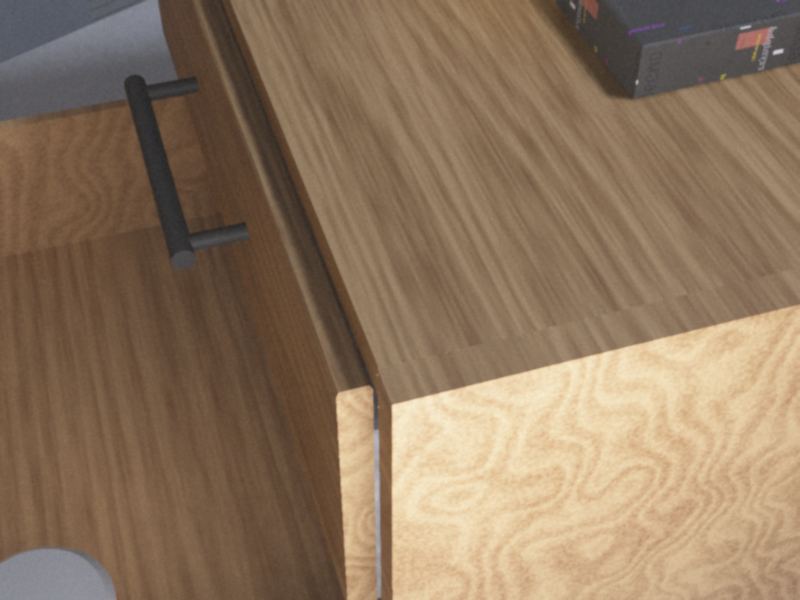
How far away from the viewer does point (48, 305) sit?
2.588 feet

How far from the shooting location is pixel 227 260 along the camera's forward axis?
81.9cm

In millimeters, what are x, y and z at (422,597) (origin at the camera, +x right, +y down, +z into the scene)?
(8, 109, 434)

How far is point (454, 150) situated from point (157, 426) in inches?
14.04

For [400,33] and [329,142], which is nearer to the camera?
[329,142]

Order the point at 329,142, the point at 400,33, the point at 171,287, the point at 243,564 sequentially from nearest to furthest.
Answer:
the point at 329,142 < the point at 400,33 < the point at 243,564 < the point at 171,287

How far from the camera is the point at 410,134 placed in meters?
0.438

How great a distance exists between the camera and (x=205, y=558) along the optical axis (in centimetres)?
65.5

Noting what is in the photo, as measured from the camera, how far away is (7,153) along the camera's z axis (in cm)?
76.4

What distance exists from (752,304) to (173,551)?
392mm

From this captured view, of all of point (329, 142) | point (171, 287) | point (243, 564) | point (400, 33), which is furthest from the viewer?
point (171, 287)

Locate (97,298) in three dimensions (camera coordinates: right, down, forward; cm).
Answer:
(-20.2, -0.1, 79.3)

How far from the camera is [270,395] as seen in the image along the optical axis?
28.98 inches

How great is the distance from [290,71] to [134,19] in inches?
25.38

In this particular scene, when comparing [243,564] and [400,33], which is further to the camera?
[243,564]

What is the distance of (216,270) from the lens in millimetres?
812

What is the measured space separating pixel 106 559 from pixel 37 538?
0.043 meters

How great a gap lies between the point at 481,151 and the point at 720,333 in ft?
0.366

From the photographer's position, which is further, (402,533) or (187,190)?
(187,190)

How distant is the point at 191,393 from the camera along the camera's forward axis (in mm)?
737

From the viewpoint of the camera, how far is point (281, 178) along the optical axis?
447 mm

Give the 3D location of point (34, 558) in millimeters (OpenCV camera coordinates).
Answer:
(-158, 112, 515)

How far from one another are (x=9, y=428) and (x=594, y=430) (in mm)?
444
